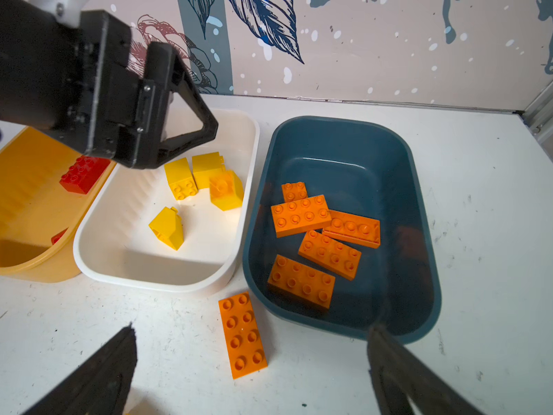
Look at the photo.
Prompt: If this photo were rotated 180 degrees, which side of the lone orange lego @ (242,334) would the red lego @ (85,174) be on: right or left?
Response: right

Prompt: Dragging the red lego @ (85,174) to the right in the image: away from the centre or toward the centre?
Response: toward the centre

Prompt: Which of the red lego @ (85,174) or the lone orange lego @ (242,334) would a ball rolled straight from the camera at constant speed hit first, if aimed at each in turn?
Response: the lone orange lego

